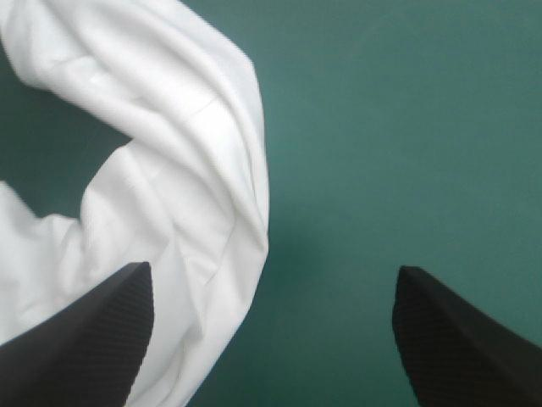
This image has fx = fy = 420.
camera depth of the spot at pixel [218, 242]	20.5 cm
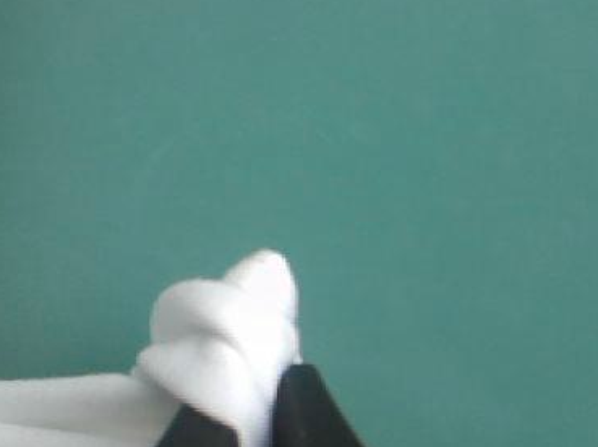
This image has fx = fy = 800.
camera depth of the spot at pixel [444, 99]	39.5 cm
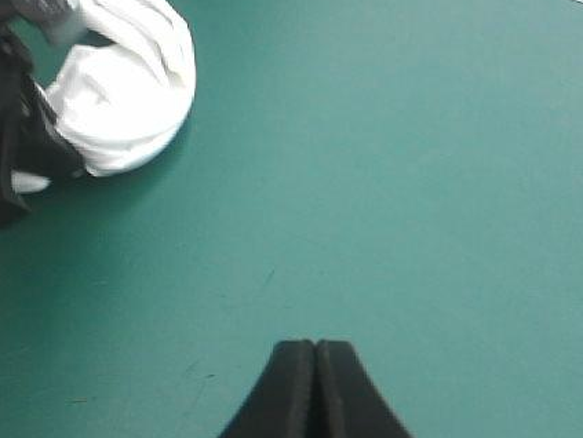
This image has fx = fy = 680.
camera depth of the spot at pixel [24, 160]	42.5 cm
